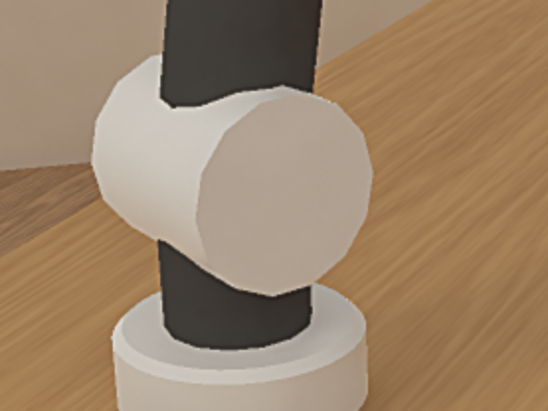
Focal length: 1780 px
[request] The point at x=139, y=139 and the point at x=365, y=238: which of them is farther from the lens?
[reply] The point at x=365, y=238.
[request] Give the depth of the point at x=208, y=238 relative to the camera. A rough figure will do.
[reply] ~63 cm.
[request] So how far is the point at x=448, y=384 from the point at x=319, y=226? A rough figure will do.
[reply] ~10 cm.
[request] Say whether the point at x=448, y=384 is located less than 200 cm from the camera that shot this.
[reply] Yes.
[request] Distance, the point at x=270, y=321 to the point at x=171, y=212? A rough figure will do.
[reply] ~6 cm.
